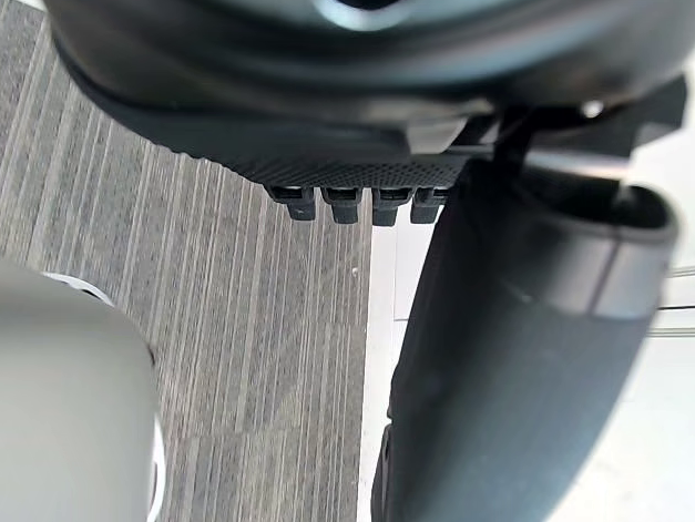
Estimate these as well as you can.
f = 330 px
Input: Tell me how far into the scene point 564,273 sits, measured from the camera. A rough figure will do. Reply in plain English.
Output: I'd say 4 centimetres.
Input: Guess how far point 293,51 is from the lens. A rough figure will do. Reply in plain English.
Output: It's 4 centimetres away.
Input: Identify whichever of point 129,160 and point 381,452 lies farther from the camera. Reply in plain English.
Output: I'd go with point 129,160.
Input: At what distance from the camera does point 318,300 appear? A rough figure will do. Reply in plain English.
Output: It's roughly 74 centimetres from the lens.
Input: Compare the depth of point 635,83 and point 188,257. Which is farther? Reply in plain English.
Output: Point 188,257 is more distant.
